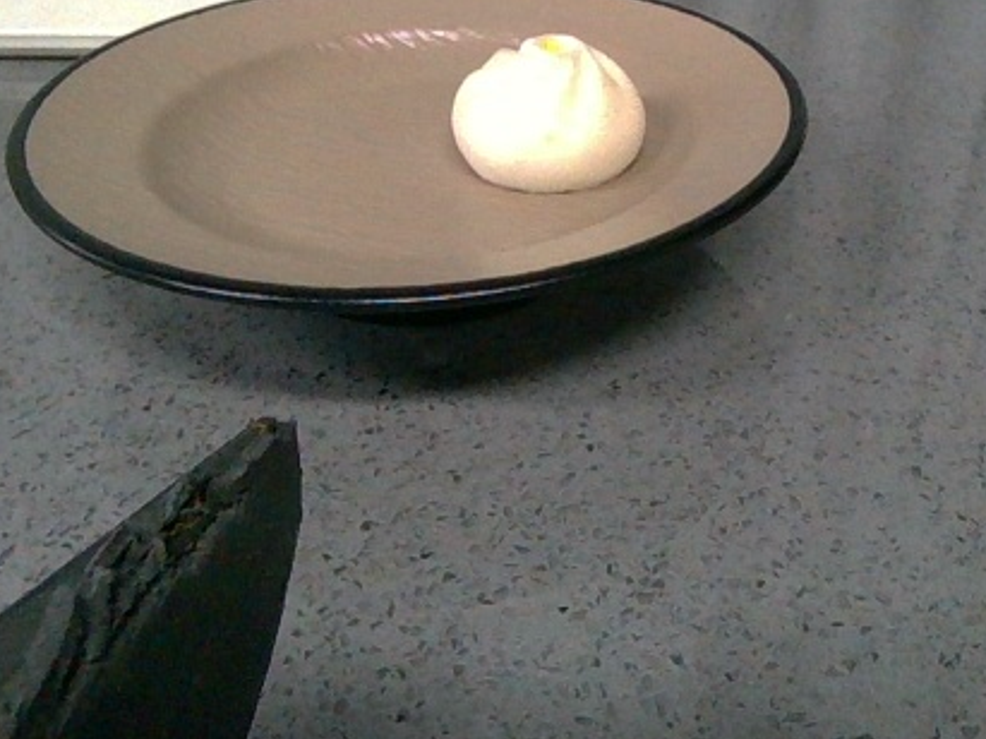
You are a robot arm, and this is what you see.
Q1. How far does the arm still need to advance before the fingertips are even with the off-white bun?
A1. 17.3 cm

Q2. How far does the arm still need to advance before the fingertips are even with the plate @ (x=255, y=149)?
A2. 19.6 cm

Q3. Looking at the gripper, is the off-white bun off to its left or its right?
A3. left

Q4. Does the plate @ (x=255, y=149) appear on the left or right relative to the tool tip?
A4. left

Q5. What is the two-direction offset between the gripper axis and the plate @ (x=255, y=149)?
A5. 11.3 cm left; 5.7 cm down

